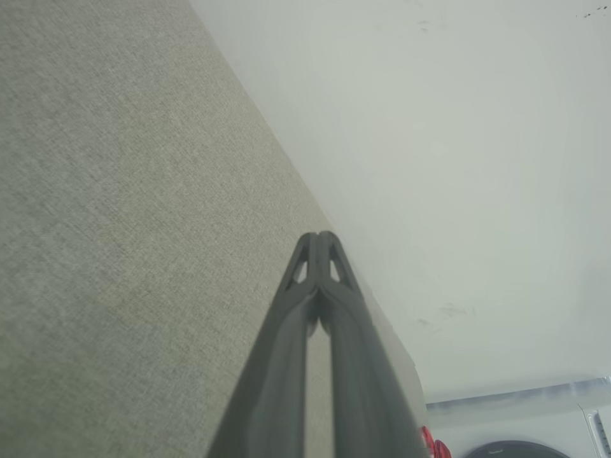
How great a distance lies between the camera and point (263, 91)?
600 millimetres

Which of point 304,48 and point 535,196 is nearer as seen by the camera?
point 304,48

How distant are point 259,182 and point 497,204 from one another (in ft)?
1.894

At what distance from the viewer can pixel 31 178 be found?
148mm

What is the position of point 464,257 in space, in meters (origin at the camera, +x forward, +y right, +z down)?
(0.754, 0.400, 0.071)

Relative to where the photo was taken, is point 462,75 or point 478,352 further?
point 478,352

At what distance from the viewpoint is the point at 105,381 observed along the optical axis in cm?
15.1

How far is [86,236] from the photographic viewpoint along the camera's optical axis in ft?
0.532

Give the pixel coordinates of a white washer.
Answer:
[535,420]

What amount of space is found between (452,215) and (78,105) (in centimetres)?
69.1

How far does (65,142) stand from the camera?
166mm

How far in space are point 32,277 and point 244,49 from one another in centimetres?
54.7

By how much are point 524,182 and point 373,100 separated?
0.366 m

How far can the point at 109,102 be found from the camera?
0.196 metres

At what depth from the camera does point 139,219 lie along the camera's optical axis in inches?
7.47

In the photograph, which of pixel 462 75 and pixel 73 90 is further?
pixel 462 75

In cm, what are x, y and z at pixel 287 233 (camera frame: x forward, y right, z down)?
(32.9, -1.8, 0.4)

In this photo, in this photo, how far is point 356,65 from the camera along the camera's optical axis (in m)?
0.540
